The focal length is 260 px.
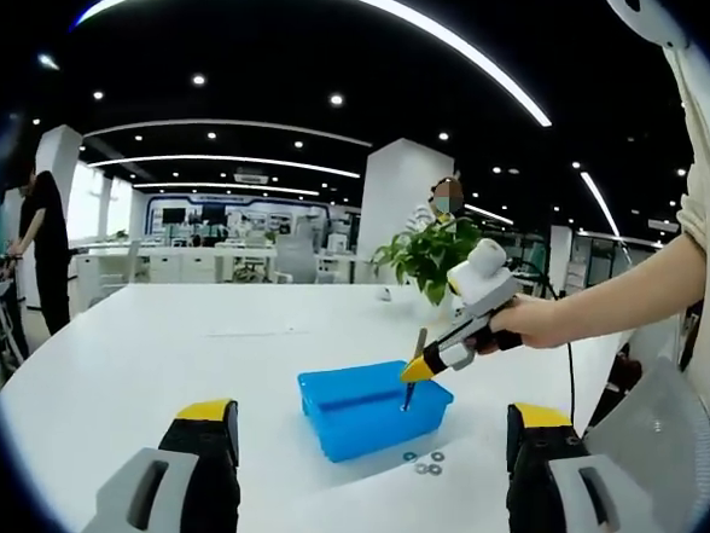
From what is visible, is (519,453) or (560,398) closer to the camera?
(519,453)

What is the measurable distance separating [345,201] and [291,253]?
3.021 meters

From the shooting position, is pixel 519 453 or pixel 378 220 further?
pixel 378 220

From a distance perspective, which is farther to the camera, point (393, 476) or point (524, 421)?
point (393, 476)

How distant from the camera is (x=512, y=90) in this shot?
1.458 metres

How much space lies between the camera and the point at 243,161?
176.21 inches

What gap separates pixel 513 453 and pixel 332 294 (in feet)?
3.249

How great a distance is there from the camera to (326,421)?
279 millimetres

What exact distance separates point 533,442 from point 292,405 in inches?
12.72

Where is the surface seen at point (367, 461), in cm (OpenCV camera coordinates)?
(0.9, 20.9, 21.7)

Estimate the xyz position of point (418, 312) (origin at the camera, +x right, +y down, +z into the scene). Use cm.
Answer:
(22.2, 16.1, 86.5)

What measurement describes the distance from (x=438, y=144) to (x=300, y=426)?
386.9 centimetres

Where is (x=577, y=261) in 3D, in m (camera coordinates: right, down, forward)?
(5.015, -0.208, 4.151)

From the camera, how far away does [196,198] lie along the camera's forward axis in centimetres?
470.8

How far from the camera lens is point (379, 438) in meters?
0.229

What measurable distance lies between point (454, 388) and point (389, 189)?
3.223m

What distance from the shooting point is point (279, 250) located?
7.883ft

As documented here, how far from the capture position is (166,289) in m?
0.813

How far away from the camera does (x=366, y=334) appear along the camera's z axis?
623mm

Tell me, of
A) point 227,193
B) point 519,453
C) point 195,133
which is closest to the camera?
point 519,453

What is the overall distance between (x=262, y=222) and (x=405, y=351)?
4947 mm

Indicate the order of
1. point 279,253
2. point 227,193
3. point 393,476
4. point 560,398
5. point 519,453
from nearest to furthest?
point 519,453, point 393,476, point 560,398, point 279,253, point 227,193

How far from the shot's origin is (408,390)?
0.297m
